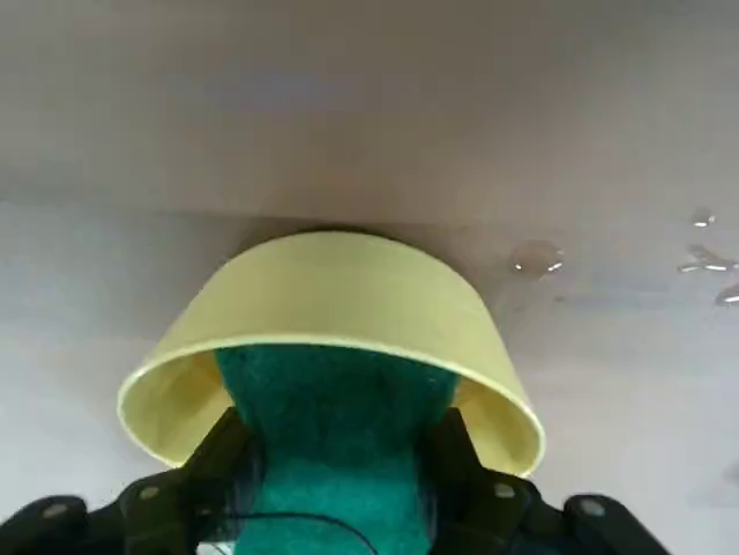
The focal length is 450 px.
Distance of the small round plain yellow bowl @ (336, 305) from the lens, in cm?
~9.2 cm.
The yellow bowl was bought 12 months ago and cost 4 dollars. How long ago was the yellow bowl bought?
12 months ago
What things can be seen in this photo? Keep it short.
A yellow bowl, a green cloth or sponge-like item, black gripper fingers, and water drops on a pale surface.
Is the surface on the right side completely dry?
No, it has some drops of clear liquid on it.
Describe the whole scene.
A black gripper holds a soft green item that reaches into a tilted pale yellow bowl. The surface behind is plain and greyish, with a few drops of clear liquid on the right.
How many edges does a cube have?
Twelve
